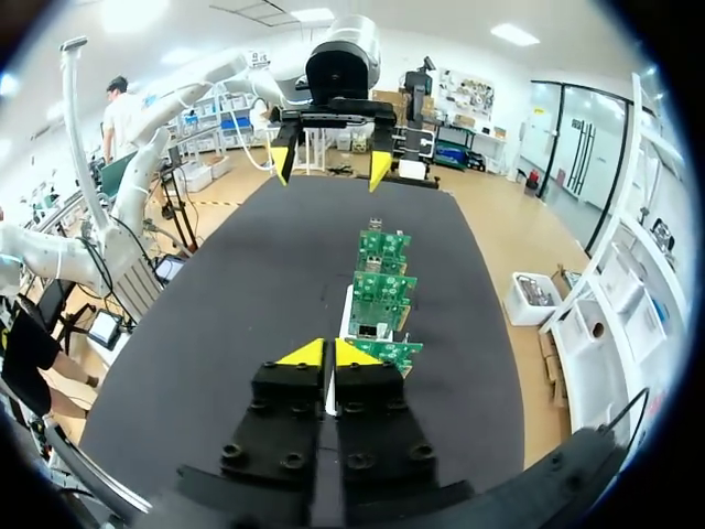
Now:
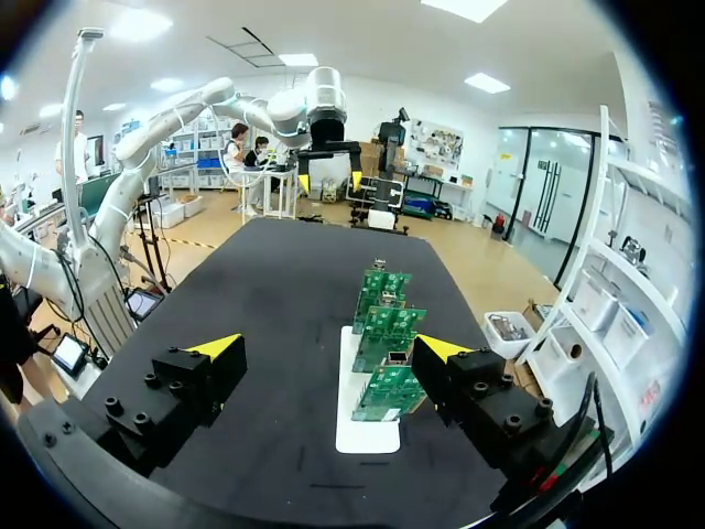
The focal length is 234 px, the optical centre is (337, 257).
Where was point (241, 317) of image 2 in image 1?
[254, 278]
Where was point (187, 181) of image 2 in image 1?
[213, 143]
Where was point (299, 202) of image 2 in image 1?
[327, 154]
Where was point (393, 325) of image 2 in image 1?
[382, 291]
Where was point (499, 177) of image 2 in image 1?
[533, 132]
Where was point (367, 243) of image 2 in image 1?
[387, 198]
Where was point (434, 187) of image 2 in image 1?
[466, 138]
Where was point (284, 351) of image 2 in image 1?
[290, 309]
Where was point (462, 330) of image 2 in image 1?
[474, 294]
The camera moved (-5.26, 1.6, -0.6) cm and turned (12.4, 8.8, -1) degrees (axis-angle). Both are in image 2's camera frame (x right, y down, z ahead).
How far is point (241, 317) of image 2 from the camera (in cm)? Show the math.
In image 1: (254, 278)
Lens distortion: too large to triangulate
Depth ≈ 39.2 cm
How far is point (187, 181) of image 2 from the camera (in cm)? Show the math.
In image 1: (213, 143)
Lens distortion: too large to triangulate
Depth ≈ 400.8 cm
